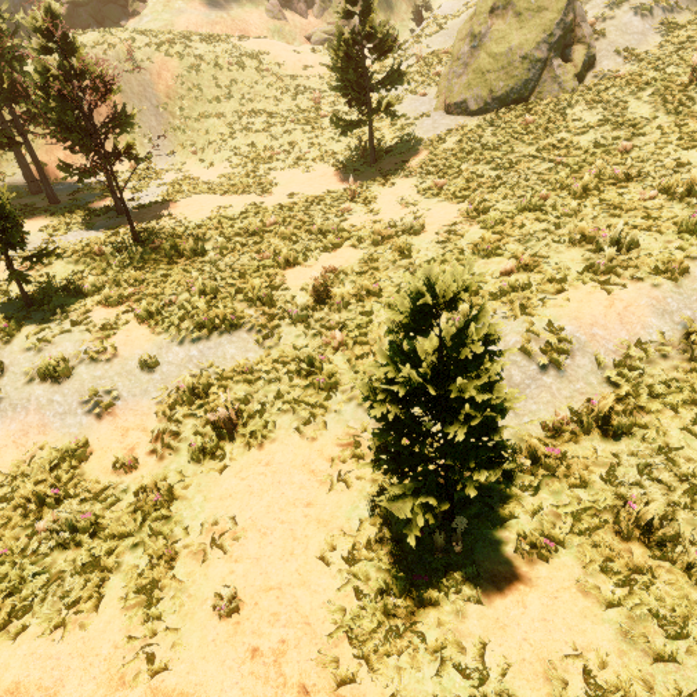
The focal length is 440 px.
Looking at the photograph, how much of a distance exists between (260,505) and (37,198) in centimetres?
2158

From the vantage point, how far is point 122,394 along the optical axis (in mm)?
9091

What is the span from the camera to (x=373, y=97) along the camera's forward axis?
2383 cm

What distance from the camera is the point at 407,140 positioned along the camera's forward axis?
19.5 metres

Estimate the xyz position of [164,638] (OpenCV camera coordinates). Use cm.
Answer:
(-227, 359, 519)

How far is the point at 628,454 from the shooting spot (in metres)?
5.98

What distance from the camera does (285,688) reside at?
4527 mm

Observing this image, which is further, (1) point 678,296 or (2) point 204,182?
(2) point 204,182

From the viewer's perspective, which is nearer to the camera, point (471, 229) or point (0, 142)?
point (471, 229)

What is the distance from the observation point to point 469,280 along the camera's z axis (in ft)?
13.2

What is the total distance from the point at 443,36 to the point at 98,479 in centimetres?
2828

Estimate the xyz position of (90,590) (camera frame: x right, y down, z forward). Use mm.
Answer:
(-3556, 3333, 5802)

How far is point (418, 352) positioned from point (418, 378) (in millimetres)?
1275

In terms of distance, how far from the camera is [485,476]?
412 cm

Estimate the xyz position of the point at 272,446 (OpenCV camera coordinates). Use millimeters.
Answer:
(-1367, 1774, 7785)

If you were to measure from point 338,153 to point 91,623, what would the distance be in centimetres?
1997

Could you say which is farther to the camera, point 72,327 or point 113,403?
point 72,327

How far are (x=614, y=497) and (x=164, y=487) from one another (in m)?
6.56

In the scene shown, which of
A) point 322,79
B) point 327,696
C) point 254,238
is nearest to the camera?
point 327,696

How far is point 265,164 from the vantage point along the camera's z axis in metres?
21.2

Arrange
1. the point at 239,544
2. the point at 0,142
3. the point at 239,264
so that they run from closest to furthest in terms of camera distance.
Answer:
1. the point at 239,544
2. the point at 239,264
3. the point at 0,142

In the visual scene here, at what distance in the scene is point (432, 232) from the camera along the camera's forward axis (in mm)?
11755

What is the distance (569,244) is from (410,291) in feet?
21.5
